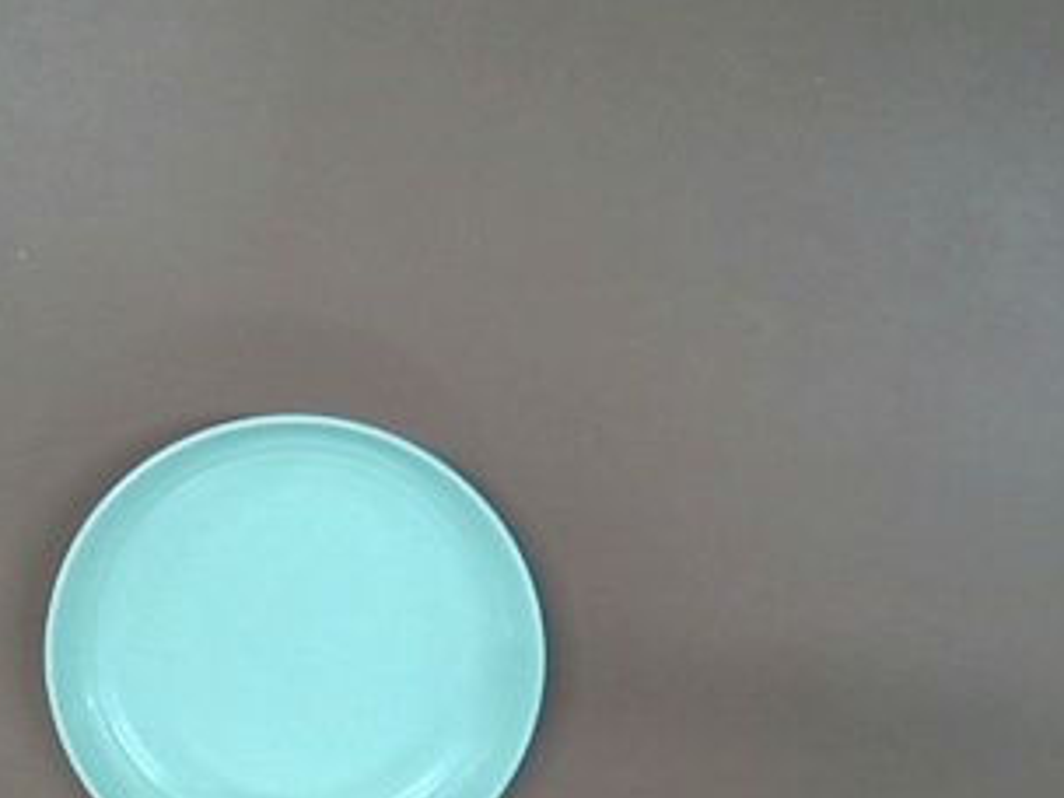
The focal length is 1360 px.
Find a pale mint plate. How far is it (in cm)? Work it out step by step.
Pixel: (292, 624)
Endpoints: (47, 656), (544, 656)
Apparent size = 544 - 47 = 497 px
Actual size ≈ 19.9 cm
Distance from the camera = focal length × actual size / apparent size = 1360 × 19.9 / 497 = 54.5 cm
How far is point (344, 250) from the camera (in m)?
0.53
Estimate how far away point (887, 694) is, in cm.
57.0
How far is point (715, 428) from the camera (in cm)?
54.8
